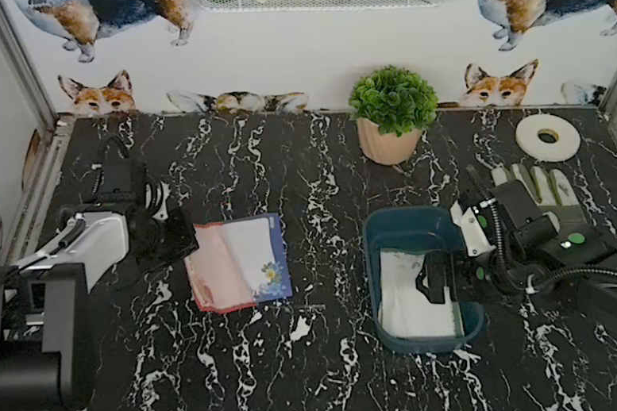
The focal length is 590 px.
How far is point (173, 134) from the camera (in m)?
1.216
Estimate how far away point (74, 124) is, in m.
1.240
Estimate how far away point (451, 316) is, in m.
0.928
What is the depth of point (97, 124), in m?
1.231
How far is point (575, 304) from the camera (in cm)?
57.9
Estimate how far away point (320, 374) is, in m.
0.892
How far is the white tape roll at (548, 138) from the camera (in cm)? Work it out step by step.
Physical size ≈ 13.2 cm
Edges: (515, 138), (581, 138)
Size in pixels = 581 - 515 = 66 px
Distance from the camera = focal length · physical size / size in pixels = 590 · 13.2 / 66 = 118.0 cm
